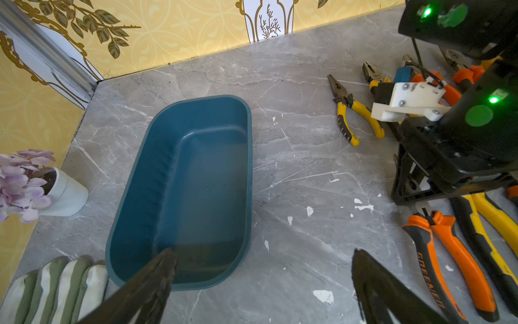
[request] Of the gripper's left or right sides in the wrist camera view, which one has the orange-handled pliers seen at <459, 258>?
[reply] right
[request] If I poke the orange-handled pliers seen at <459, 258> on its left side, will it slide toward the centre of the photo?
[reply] no
